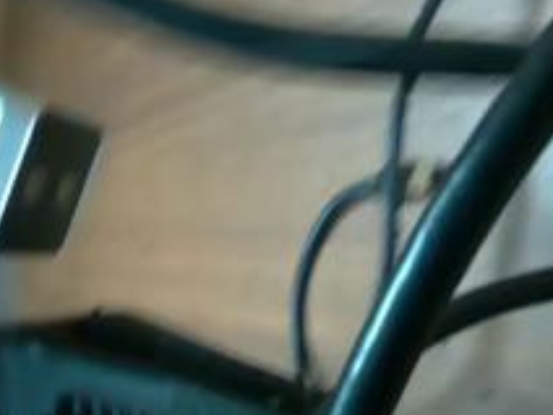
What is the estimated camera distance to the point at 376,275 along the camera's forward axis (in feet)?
1.189

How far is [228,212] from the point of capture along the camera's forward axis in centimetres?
47.6

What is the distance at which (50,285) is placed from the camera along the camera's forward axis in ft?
2.349

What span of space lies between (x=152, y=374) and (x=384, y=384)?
136mm

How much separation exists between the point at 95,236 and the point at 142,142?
0.314ft

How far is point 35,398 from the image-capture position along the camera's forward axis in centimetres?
19.9

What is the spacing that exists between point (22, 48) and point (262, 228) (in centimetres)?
50.3

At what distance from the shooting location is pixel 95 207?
0.646 m

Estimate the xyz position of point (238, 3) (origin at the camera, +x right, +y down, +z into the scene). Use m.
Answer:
(-0.021, -0.116, 0.490)

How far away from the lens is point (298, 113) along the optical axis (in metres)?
0.427

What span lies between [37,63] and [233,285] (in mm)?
424

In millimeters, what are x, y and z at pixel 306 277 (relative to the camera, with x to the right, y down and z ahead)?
(15, 34, 406)

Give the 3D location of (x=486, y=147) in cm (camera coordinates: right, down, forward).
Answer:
(1.8, -0.5, 7.1)

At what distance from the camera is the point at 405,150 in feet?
1.169

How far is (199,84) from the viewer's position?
0.522m

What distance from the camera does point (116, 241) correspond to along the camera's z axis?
1.987ft
